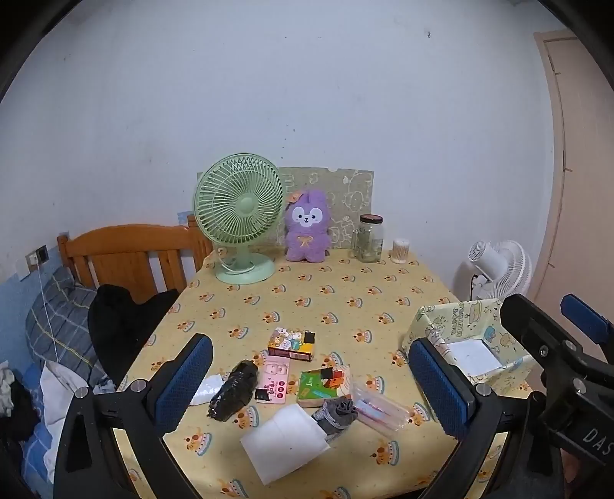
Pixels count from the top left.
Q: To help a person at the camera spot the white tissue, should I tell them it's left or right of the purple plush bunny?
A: left
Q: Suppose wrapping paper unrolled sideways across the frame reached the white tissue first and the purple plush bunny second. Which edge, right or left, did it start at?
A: left
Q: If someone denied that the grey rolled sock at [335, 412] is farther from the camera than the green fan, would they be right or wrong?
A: right
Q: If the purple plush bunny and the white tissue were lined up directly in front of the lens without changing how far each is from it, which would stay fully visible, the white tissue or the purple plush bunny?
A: the white tissue
